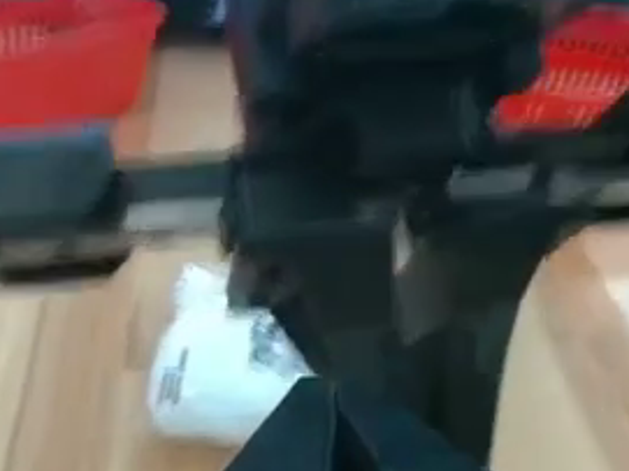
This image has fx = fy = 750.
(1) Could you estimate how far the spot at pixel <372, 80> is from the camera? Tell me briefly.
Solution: From the lens, the spot at pixel <372, 80> is about 0.147 m away.
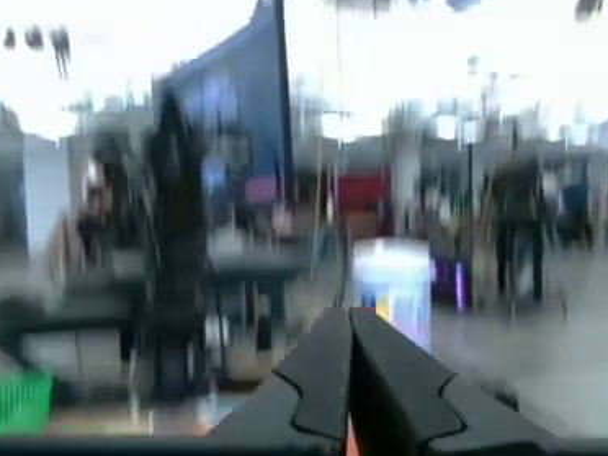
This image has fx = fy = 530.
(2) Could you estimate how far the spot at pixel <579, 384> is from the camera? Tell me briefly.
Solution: From the lens, the spot at pixel <579, 384> is about 2.961 m away.
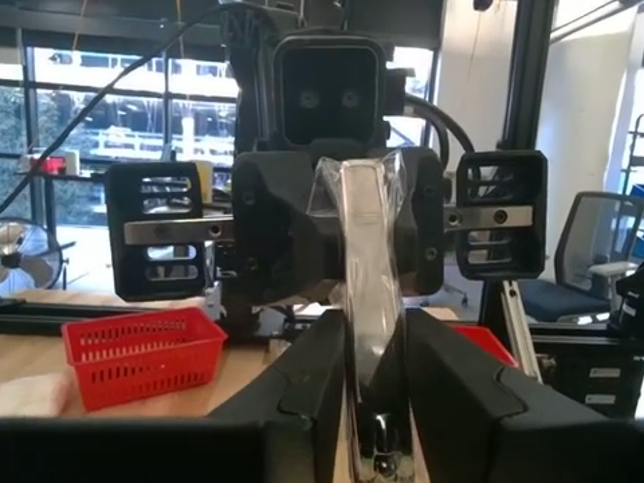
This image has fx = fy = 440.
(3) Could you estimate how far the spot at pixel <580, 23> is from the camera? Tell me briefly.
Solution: From the lens, the spot at pixel <580, 23> is about 3.481 m away.
